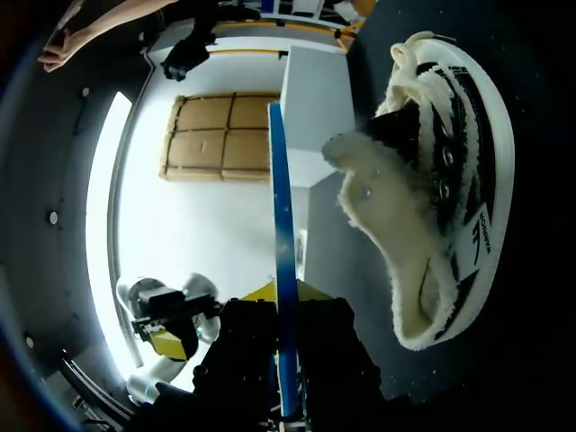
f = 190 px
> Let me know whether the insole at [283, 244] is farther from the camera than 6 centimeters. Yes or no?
Yes.
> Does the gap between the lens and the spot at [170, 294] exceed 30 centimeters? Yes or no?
No.
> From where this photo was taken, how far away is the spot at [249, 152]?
About 138.0 centimeters.
